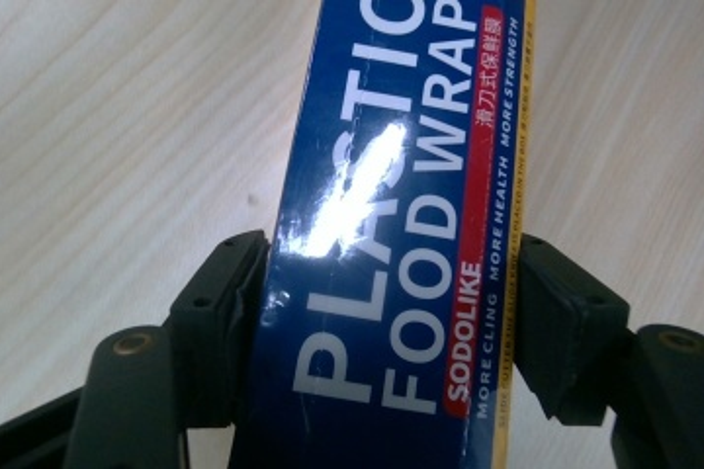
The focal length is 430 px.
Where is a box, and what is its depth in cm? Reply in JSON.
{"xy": [380, 382], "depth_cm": 7.2}
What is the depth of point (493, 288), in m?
0.077
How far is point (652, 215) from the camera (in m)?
0.155
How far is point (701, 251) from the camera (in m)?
0.156
